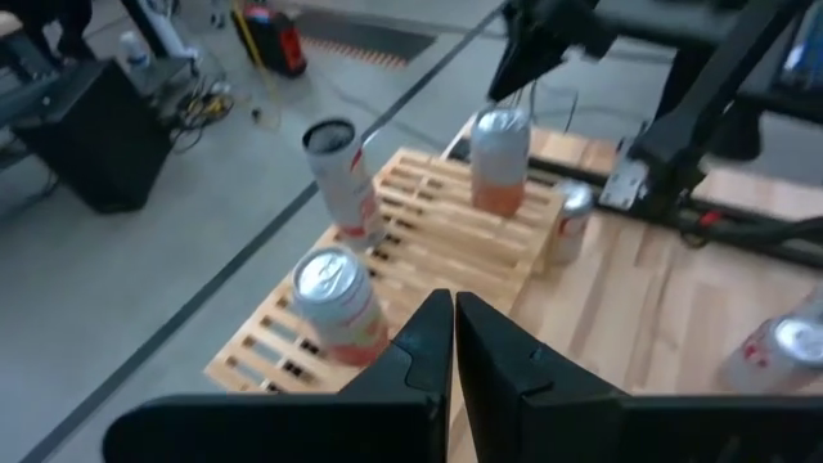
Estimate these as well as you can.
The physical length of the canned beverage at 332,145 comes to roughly 15 centimeters.
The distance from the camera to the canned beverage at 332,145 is 40 centimeters.
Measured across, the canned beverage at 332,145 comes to 5 centimeters.
